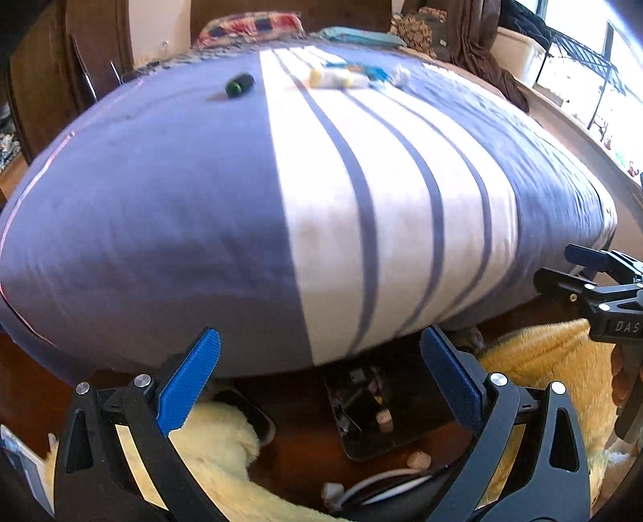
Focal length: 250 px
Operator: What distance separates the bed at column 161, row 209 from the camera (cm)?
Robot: 13.4
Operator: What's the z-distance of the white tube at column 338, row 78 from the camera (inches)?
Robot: 10.4
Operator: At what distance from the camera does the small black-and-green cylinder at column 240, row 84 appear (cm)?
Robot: 24.1
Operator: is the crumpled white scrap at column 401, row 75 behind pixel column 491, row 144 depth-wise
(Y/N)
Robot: Y.
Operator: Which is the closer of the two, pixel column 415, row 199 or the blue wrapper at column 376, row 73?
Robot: pixel column 415, row 199
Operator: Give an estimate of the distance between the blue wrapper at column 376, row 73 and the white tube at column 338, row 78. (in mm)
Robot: 62
